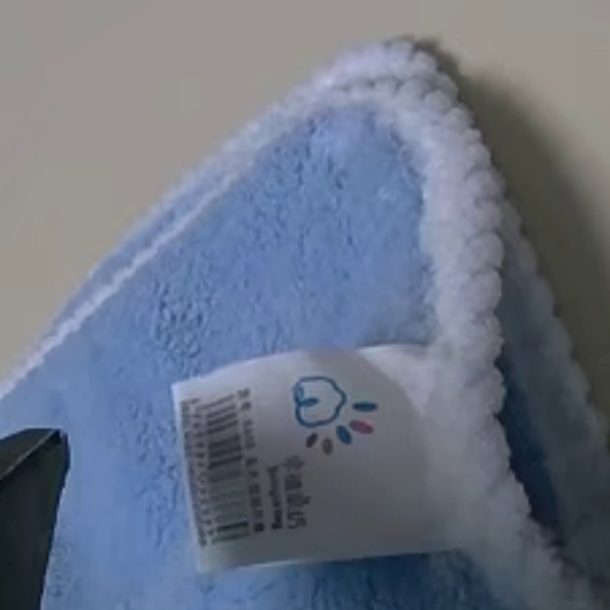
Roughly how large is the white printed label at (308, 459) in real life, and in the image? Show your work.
True span ≈ 2.5 cm
Opposite edges: (189, 477), (428, 442)
Span in the image = √((428 - 189)² + (477 - 442)²) = 242 px
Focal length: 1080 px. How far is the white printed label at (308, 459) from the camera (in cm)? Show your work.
Distance from the camera = focal length · true span / span in the image = 1080 · 2.5 / 242 = 11.2 cm
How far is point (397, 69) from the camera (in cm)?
14.2
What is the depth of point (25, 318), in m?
0.255
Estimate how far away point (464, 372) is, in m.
0.105
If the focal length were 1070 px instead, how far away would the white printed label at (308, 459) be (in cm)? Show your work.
Distance from the camera = focal length · true span / span in the image = 1070 · 2.5 / 242 = 11.1 cm
